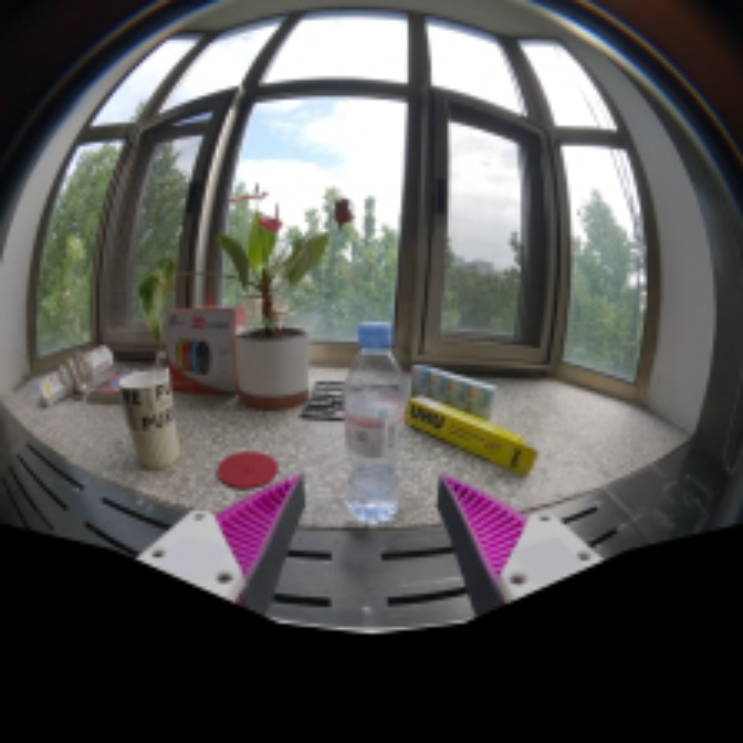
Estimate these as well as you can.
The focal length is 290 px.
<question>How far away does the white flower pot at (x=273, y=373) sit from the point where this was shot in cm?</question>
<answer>roughly 56.9 cm</answer>
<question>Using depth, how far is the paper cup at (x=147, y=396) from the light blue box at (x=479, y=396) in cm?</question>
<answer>roughly 57.2 cm</answer>
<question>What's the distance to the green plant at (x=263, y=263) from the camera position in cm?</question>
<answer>roughly 62.0 cm</answer>
